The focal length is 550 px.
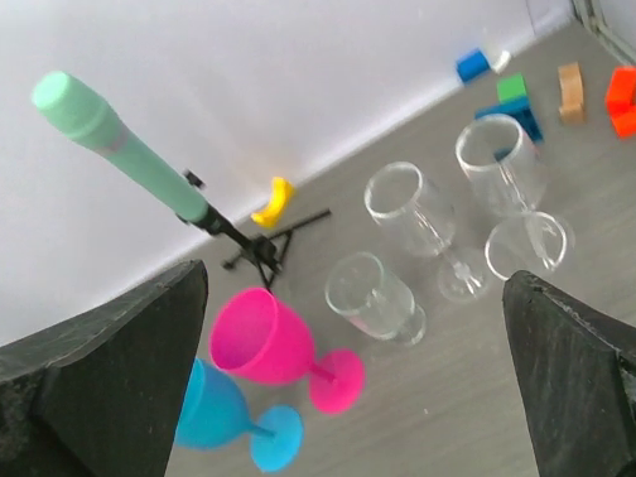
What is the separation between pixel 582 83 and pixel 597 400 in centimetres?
64.2

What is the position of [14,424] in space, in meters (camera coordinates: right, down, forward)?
(-0.039, 0.024, 0.074)

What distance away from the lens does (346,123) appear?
2.673 feet

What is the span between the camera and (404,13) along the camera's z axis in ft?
2.301

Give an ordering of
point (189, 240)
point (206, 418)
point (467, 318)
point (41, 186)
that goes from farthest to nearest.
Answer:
point (189, 240)
point (41, 186)
point (467, 318)
point (206, 418)

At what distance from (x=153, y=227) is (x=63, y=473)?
85.1 cm

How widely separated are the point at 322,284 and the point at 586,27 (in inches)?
19.56

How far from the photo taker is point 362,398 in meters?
0.608

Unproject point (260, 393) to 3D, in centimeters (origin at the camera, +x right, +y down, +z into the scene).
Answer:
(-7.0, 19.2, 69.4)

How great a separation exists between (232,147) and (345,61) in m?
0.208

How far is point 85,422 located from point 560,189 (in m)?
0.594

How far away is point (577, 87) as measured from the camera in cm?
62.4

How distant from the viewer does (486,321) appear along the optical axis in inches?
22.35

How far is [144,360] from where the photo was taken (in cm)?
11.3

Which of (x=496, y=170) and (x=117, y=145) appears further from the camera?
(x=117, y=145)

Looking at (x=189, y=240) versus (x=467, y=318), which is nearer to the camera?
(x=467, y=318)

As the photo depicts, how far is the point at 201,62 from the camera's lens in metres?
0.713

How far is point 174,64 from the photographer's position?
710 millimetres

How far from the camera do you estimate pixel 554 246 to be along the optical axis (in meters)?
0.561

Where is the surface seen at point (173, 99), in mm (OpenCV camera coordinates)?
(-193, -189, 746)

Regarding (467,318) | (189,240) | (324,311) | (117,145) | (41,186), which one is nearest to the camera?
(117,145)

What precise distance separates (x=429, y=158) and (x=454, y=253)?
0.529 feet

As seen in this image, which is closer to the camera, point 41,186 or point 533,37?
point 533,37
